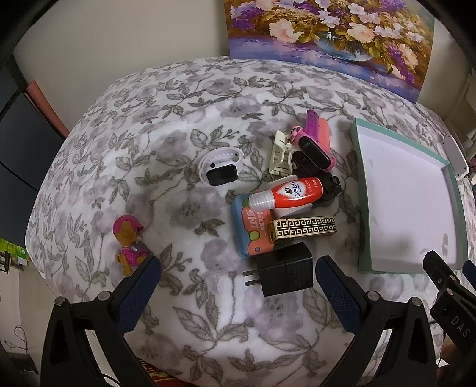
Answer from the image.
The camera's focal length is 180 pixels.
[INFO] the white watch near column 220, row 167 width across (cm): 5.7
[INFO] nearer to lens (the floral cloth near column 131, row 156 / the white watch near column 220, row 167): white watch
[INFO] the tray near column 389, row 198 observed depth (cm): 19.4
